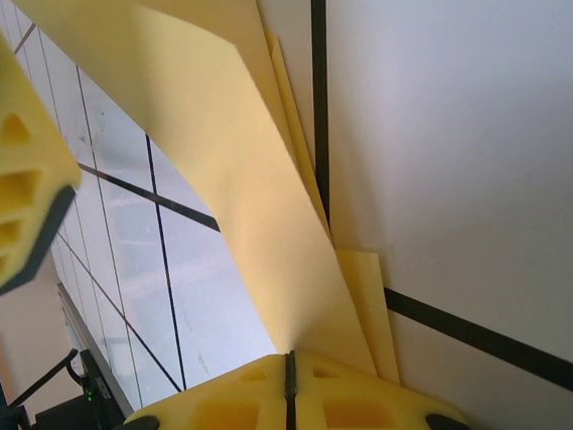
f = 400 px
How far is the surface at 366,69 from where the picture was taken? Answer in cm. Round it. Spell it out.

Seven centimetres

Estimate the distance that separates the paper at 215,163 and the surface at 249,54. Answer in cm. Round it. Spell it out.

Three centimetres

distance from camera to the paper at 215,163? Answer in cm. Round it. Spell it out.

Ten centimetres

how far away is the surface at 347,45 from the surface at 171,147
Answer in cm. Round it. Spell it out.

Seven centimetres

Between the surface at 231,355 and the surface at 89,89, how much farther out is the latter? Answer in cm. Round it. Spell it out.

Eight centimetres

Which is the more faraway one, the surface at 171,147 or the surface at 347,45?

The surface at 171,147

